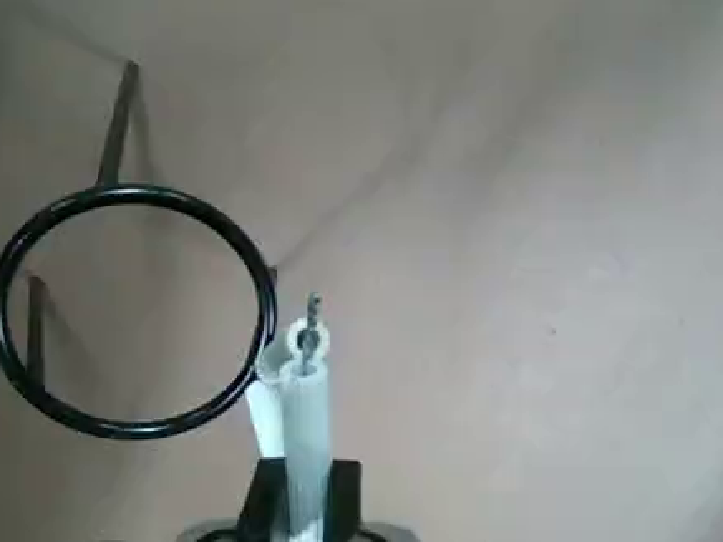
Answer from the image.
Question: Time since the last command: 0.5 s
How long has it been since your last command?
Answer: 0.5 s

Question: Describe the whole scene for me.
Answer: A black metal ring with legs stands at the left on a plain, pale pinkish-grey surface. At the bottom, my dark gripper fingers hold white hollow tubes with a bit of twisted metal wire sticking out. The right side of the surface is mostly empty, with soft shadows across the scene.

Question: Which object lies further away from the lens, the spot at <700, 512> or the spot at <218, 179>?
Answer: spot at <700, 512>

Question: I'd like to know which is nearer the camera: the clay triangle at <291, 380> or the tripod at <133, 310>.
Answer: clay triangle

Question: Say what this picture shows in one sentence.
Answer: A gripper with dark fingers holds white tubes with twisted wire at the end, near a black ring stand with legs on a plain pale surface.

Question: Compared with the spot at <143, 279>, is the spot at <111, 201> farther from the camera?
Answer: No

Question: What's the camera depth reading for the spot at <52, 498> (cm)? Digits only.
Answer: 34

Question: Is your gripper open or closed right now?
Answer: My gripper is closed on something it is holding.

